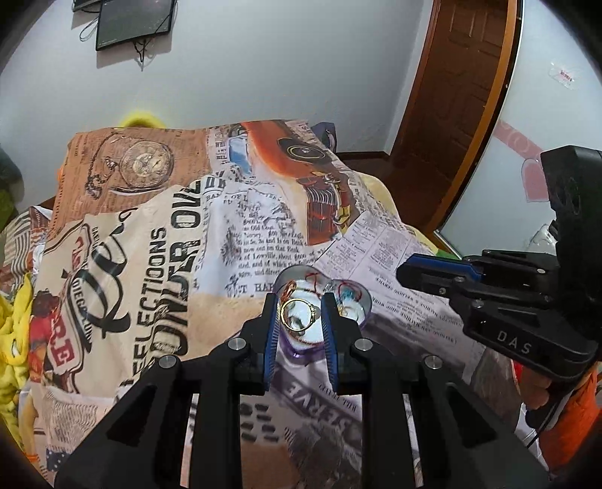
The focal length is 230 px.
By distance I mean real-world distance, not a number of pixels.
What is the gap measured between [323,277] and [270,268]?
65 millimetres

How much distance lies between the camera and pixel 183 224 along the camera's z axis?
0.889 feet

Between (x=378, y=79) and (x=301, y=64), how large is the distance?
725 mm

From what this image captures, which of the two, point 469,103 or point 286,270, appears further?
point 469,103

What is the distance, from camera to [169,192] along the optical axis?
289 mm

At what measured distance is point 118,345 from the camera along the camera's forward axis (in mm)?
150

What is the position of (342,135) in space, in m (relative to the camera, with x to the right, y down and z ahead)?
(0.332, -0.869, 1.715)

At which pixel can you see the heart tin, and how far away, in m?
[363,306], 0.225 m

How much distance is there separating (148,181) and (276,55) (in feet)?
3.807

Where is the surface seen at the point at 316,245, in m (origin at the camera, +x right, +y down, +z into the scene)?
(0.020, 0.004, 0.317)

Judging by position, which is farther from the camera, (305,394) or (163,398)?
(305,394)

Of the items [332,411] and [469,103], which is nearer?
[332,411]

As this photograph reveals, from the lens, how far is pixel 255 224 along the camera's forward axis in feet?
0.988

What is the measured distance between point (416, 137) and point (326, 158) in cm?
159.1

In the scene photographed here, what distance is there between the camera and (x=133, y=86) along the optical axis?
72.9 cm

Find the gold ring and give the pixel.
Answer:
[297,315]

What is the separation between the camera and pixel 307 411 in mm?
157

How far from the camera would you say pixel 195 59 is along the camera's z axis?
32.20 inches

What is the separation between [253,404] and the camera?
0.490 feet
